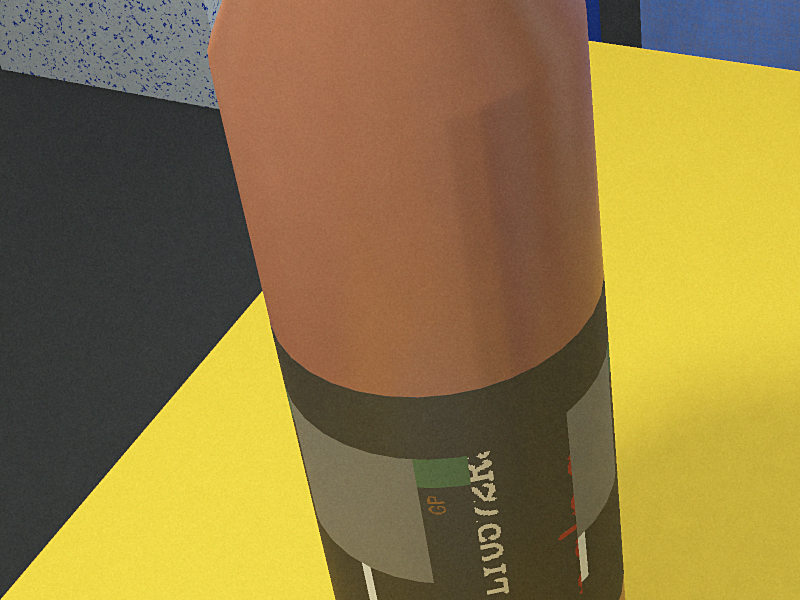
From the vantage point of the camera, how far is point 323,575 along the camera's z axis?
559 millimetres

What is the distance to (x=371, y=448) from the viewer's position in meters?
0.408

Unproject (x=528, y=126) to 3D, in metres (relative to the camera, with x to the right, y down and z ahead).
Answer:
(0.028, -0.038, 0.355)

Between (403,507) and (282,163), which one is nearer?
(282,163)

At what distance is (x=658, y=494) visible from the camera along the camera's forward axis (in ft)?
1.861

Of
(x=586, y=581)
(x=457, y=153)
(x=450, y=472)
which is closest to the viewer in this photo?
(x=457, y=153)

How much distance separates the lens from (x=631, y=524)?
0.558m

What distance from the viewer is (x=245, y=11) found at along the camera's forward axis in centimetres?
35.6

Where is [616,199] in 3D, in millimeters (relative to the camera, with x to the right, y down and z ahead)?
(93, -43, 702)

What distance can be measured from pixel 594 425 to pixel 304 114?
5.08 inches

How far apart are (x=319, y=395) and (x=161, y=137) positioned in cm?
191.9

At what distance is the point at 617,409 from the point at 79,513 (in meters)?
0.201

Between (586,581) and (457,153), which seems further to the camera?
(586,581)

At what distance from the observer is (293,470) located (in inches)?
23.62

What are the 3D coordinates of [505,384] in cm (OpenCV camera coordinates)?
(2.5, 2.0, 39.3)

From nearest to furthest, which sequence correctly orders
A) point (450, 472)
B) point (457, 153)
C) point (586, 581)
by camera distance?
1. point (457, 153)
2. point (450, 472)
3. point (586, 581)

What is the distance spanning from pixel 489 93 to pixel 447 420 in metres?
0.090

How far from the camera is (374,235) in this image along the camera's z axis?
0.362 metres

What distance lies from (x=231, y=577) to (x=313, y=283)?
0.697ft

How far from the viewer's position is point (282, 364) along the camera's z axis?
1.384ft

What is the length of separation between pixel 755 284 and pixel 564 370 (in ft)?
0.868

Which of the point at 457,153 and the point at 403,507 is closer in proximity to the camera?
the point at 457,153

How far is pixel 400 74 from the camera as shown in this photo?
1.117ft
